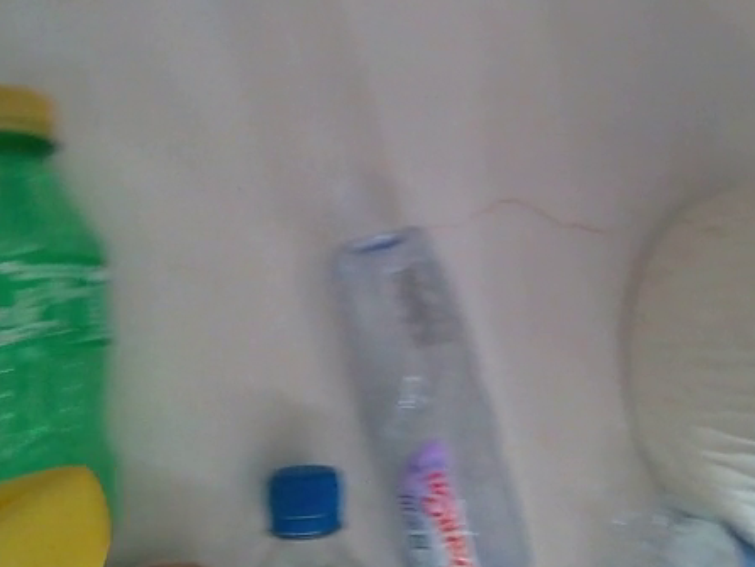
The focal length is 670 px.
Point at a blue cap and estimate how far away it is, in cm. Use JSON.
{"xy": [302, 491], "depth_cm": 25.7}
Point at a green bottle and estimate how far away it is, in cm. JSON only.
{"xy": [5, 261], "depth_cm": 20.5}
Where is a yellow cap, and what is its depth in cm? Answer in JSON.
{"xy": [5, 109], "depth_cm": 22.5}
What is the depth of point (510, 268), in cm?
35.5
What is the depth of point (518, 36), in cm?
37.9
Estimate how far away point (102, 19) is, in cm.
28.4
